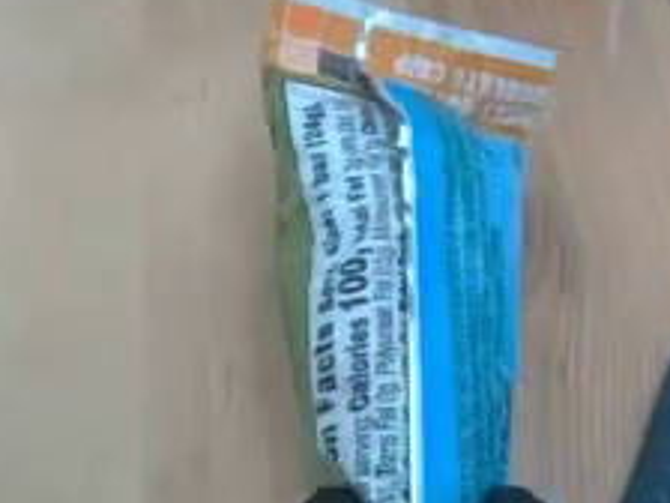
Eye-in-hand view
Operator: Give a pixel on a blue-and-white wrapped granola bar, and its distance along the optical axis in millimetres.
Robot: (x=414, y=264), 114 millimetres
